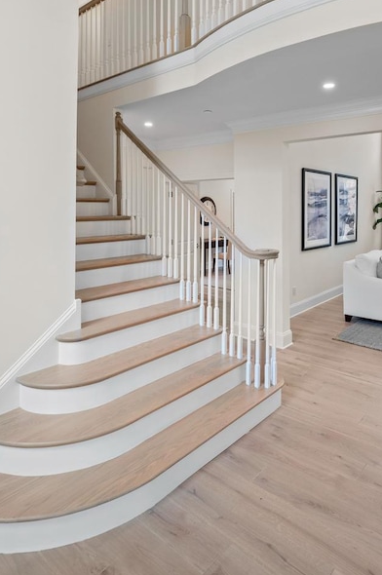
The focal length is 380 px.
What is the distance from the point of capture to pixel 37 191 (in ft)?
7.73

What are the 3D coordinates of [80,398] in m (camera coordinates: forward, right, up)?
(2.39, -0.62, -0.60)

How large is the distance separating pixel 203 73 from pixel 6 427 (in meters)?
2.82

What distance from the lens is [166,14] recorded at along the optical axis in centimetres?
387

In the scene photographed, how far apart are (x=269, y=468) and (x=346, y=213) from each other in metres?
5.29

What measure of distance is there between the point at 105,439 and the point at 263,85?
2.84 m

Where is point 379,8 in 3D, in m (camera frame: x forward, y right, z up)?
(1.82, 1.06, 1.56)

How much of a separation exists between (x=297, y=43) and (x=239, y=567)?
9.07ft

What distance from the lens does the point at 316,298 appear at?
607cm

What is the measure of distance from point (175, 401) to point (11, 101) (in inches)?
81.9

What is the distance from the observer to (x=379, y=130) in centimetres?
352

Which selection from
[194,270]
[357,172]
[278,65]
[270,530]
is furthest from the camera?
[357,172]

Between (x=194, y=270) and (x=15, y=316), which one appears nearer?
(x=15, y=316)

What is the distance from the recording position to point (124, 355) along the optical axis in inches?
108

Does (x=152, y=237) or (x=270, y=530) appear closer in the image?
(x=270, y=530)

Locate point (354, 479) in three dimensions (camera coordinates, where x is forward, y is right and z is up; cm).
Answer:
(239, 95, -106)

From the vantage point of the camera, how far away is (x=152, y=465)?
2230 millimetres

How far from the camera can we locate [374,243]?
807 cm

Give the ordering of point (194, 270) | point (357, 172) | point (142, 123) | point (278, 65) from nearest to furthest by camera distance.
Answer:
point (278, 65) < point (194, 270) < point (142, 123) < point (357, 172)

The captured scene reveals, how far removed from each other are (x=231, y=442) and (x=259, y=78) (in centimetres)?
271

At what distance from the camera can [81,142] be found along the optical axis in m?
4.52

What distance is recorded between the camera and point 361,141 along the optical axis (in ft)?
22.3

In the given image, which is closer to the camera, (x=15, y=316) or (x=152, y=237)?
(x=15, y=316)
